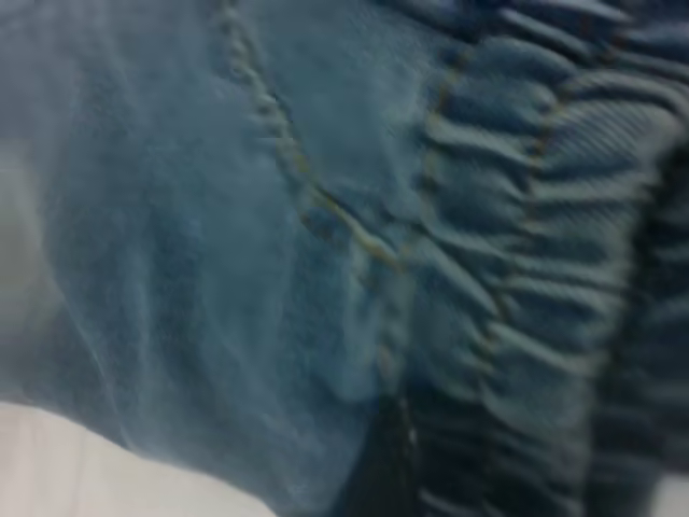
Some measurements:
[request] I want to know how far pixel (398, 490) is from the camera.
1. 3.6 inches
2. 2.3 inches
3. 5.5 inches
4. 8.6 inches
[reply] 1
